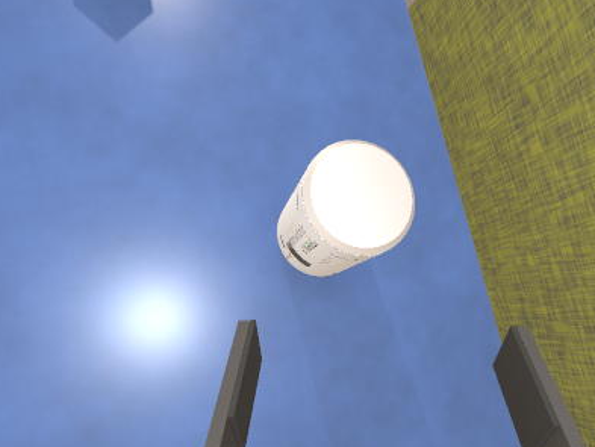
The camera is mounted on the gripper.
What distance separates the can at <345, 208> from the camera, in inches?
Its depth is about 9.3 in.
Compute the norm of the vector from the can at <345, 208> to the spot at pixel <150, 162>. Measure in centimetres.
It comes to 17.8 cm.
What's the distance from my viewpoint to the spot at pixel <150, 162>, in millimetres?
Somewhere near 332 mm.
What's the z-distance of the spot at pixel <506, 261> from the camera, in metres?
Maybe 0.650 m.
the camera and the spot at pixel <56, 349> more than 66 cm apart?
no
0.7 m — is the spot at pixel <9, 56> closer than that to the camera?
yes
